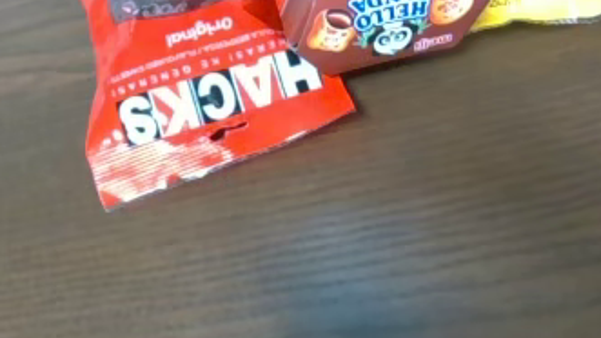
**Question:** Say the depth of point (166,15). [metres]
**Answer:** About 0.278 metres.

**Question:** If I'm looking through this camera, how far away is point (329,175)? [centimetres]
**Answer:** About 24.4 centimetres.

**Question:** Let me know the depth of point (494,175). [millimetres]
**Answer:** About 232 millimetres.

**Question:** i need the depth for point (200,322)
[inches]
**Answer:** About 8.4 inches.

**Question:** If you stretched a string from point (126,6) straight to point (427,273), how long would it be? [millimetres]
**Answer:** About 188 millimetres.

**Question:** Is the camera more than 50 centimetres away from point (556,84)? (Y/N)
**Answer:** N.

